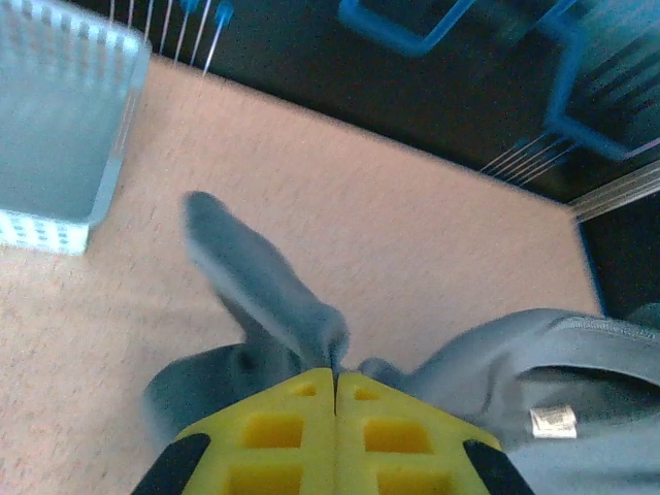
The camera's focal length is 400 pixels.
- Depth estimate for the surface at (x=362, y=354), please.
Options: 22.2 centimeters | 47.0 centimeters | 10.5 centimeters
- 47.0 centimeters
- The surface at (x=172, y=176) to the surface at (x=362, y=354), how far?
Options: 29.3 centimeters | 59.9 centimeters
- 29.3 centimeters
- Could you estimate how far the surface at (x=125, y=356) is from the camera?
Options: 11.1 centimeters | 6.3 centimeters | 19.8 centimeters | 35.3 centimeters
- 35.3 centimeters
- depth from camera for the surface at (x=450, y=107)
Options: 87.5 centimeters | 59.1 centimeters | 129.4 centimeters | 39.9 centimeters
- 59.1 centimeters
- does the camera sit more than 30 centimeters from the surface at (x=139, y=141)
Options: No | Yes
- Yes
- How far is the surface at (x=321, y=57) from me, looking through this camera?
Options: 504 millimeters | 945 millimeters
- 504 millimeters
